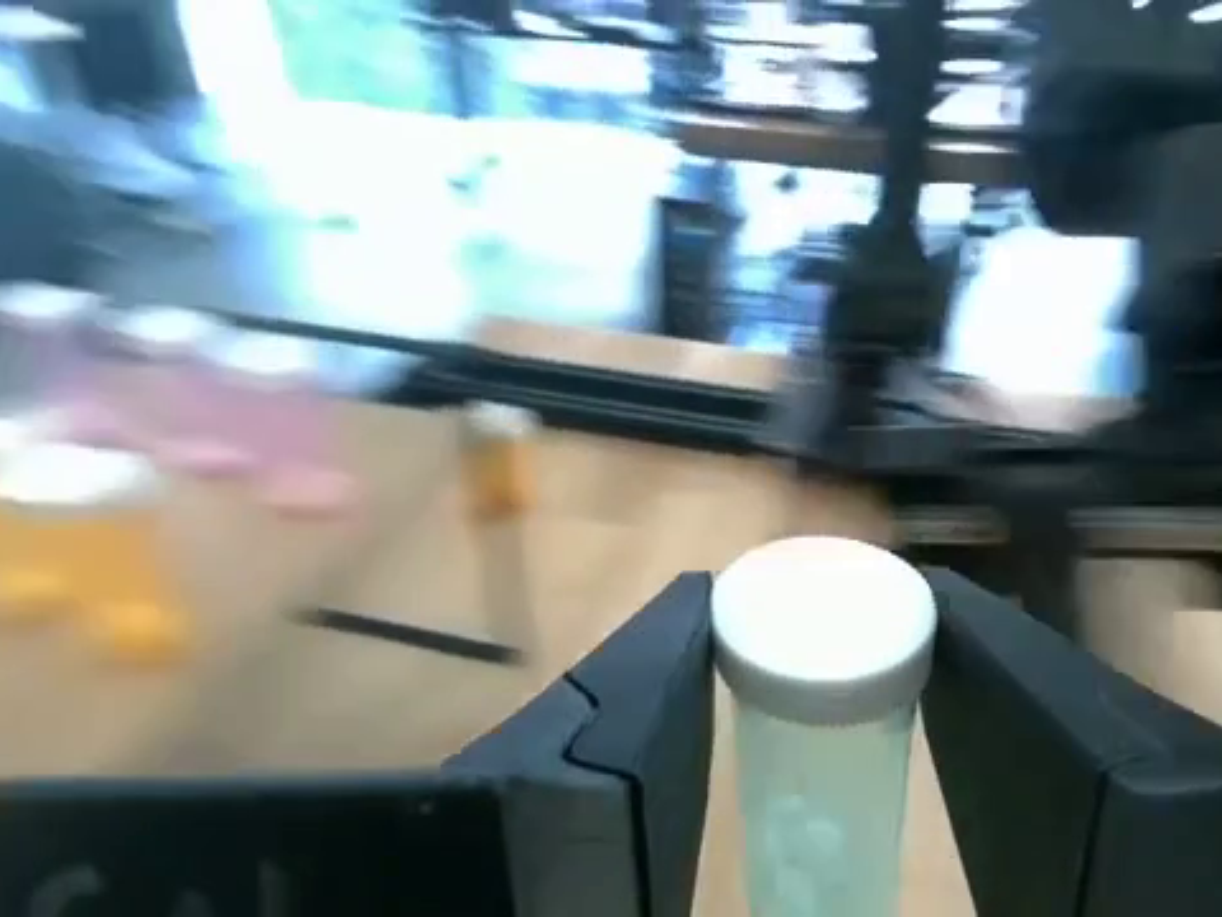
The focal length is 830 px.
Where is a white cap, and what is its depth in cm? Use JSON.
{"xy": [823, 602], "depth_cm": 9.5}
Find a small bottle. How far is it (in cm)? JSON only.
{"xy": [77, 497], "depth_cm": 20.4}
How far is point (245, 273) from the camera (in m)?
3.010
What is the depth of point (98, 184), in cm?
282.9
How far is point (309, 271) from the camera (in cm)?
307.3
